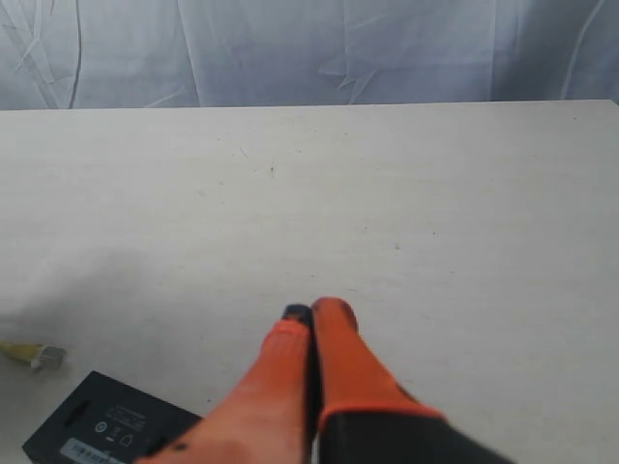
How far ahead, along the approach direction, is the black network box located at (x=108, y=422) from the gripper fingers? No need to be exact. About 4 inches
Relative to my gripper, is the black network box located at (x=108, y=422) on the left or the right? Left
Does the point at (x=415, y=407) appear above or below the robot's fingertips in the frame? Below
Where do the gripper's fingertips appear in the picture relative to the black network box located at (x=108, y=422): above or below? Above
